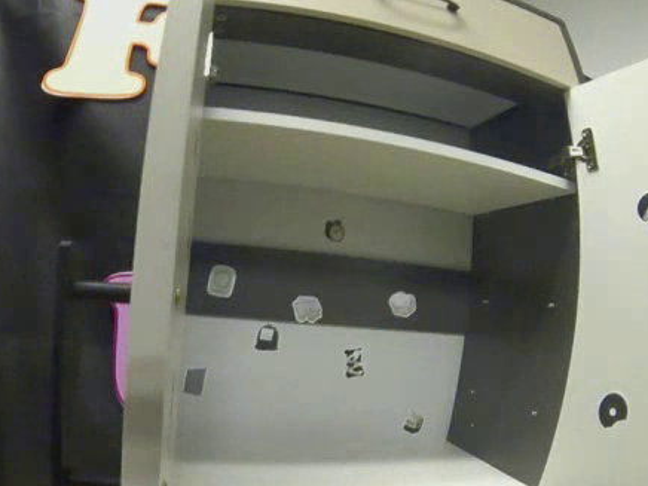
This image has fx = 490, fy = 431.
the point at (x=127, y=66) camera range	711 mm.
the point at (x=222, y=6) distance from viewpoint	455 mm.
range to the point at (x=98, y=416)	666 mm.
